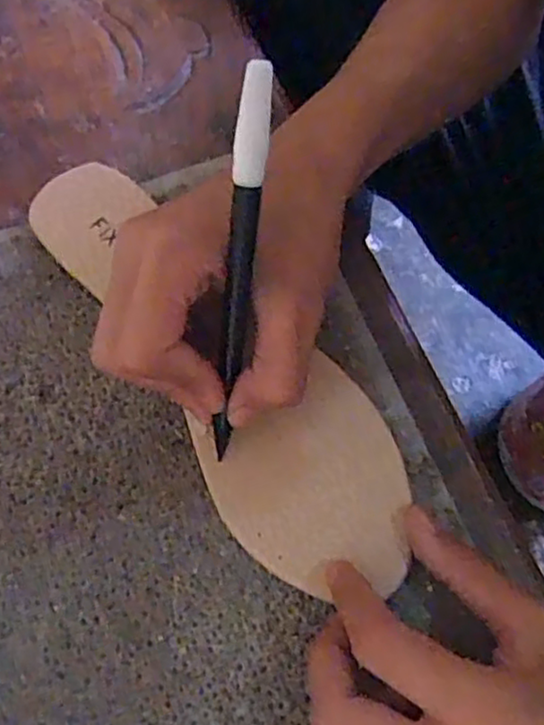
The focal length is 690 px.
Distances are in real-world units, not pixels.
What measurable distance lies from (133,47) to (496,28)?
19.4cm

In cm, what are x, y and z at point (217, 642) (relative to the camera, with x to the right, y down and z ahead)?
(-2.1, 10.7, 26.6)

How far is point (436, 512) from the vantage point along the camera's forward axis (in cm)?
28.8

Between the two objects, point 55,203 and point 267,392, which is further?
point 55,203

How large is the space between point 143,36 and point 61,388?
21.8cm

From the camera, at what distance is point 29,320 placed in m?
0.309

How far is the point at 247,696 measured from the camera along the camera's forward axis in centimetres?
26.0

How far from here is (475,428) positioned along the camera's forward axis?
2.434 feet

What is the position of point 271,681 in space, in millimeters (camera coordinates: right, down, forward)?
(0, 121, 262)

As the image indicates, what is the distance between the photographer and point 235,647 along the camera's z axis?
26.5cm

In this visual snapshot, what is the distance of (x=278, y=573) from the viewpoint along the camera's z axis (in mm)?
273

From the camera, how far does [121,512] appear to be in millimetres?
282

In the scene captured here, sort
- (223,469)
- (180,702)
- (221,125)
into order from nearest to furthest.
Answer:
(180,702), (223,469), (221,125)

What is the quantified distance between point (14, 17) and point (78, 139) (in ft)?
0.312

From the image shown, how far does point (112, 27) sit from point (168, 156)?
9.2 centimetres

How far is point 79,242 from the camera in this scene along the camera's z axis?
0.320 meters

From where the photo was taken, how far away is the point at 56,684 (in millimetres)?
257

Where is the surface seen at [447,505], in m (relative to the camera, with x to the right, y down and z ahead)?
(0.073, 0.059, 0.290)

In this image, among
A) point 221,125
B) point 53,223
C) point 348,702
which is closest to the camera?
point 348,702

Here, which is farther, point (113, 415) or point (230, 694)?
point (113, 415)

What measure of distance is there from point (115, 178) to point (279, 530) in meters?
0.181

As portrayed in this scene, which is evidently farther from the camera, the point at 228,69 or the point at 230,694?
the point at 228,69

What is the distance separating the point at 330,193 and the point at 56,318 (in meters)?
0.134
